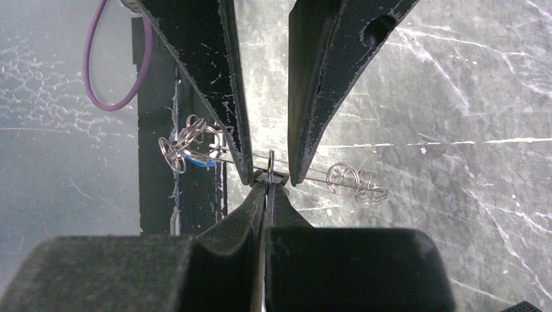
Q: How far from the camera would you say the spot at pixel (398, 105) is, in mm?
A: Approximately 360 mm.
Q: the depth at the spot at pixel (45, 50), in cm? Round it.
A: Maybe 40 cm.
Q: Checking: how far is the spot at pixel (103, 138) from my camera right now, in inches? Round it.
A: Around 15 in.
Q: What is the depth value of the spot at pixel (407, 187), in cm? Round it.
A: It's 36 cm away.
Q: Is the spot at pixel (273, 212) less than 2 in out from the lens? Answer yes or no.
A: No
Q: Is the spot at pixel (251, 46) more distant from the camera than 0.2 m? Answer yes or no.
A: Yes
